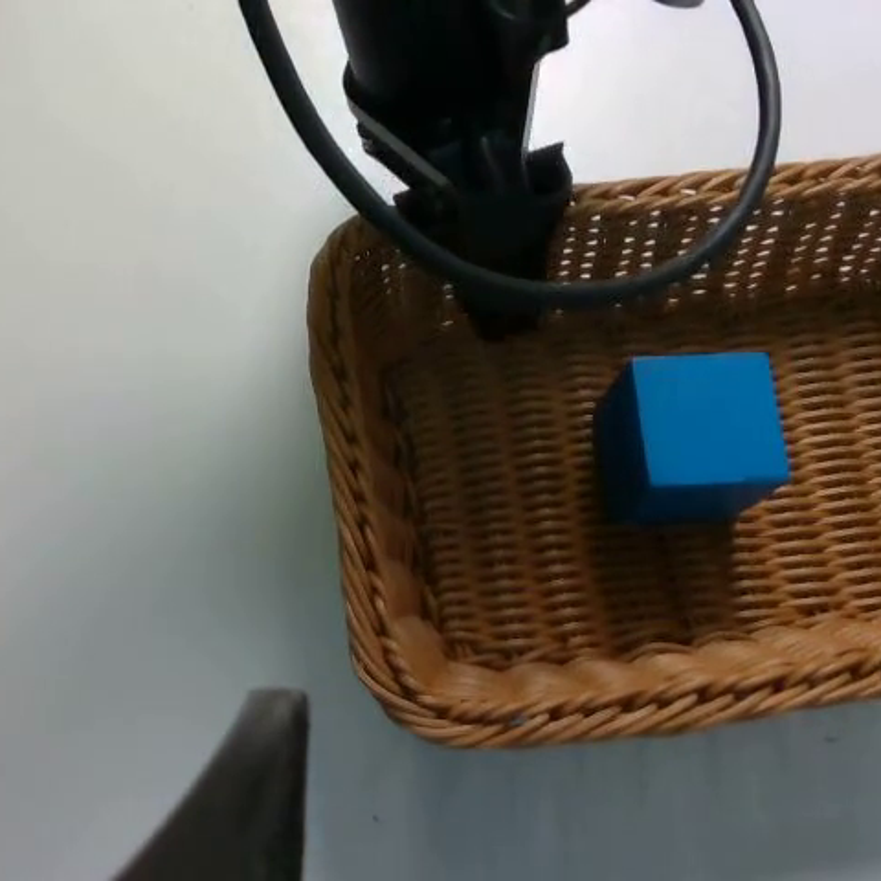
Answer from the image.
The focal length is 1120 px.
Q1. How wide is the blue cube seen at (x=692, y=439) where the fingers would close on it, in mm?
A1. 68 millimeters, roughly.

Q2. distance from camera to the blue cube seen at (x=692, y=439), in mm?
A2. Roughly 393 millimeters.

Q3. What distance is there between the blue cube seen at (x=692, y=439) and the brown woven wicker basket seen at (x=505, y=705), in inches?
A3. roughly 4.6 inches

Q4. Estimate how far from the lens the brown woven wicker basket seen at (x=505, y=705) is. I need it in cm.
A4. Looks like 35.4 centimeters.

